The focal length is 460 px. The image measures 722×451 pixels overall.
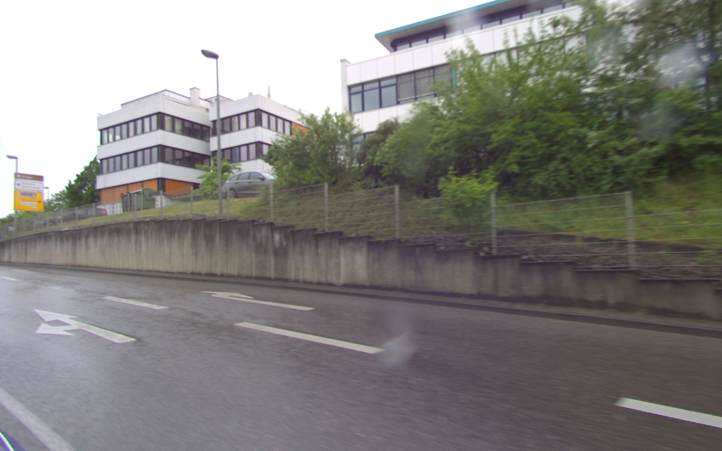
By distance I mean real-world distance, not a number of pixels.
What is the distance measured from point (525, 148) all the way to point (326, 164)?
8.00 metres

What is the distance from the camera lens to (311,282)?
1272 cm

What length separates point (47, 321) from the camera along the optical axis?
838cm

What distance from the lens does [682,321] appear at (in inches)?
259

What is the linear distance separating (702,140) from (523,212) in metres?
3.83

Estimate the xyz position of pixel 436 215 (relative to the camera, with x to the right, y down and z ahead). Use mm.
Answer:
(1978, -240, 11814)

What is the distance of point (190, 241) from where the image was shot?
1734cm

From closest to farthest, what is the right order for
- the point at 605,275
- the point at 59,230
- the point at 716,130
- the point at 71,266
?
the point at 605,275 → the point at 716,130 → the point at 71,266 → the point at 59,230

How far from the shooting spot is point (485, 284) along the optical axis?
29.7ft

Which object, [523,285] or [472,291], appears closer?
[523,285]

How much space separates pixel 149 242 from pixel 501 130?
49.2ft

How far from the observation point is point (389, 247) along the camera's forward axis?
1079cm

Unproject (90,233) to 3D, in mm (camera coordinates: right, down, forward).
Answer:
(-13971, 413, 24035)

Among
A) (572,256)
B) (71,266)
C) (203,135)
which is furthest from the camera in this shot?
(203,135)

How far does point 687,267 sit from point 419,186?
24.1ft

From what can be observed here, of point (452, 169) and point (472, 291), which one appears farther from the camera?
point (452, 169)

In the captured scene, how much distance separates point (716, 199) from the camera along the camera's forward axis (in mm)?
8692

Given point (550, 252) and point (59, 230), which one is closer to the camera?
point (550, 252)

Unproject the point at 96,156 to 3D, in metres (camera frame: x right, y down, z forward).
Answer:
(-31.68, -8.06, 55.86)

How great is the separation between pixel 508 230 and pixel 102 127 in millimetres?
51909

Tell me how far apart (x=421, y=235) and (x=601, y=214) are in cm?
393

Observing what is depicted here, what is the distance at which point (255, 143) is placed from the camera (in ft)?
149

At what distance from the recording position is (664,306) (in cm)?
691
